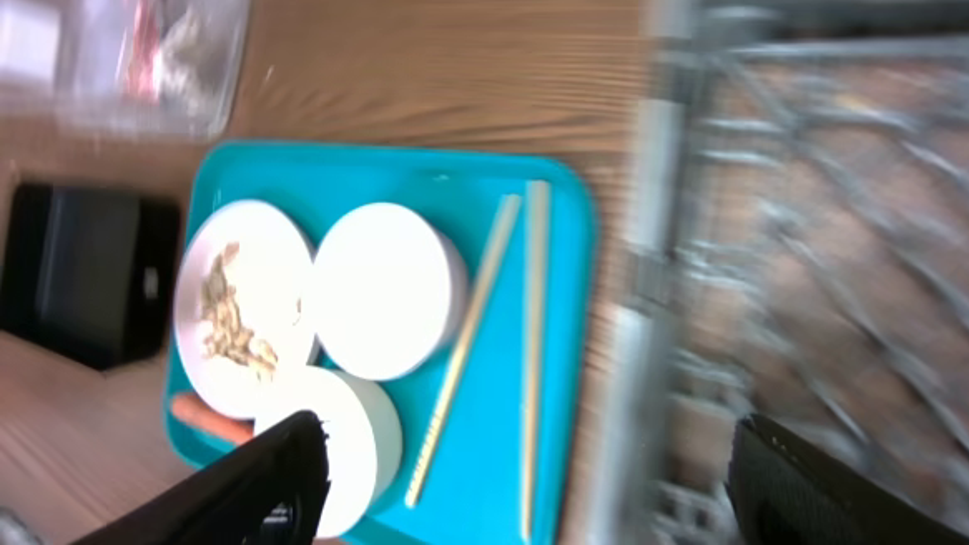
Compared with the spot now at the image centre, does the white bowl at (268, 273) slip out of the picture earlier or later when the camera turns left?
later

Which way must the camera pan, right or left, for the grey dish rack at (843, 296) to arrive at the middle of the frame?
right

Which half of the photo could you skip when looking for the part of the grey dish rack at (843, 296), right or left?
left

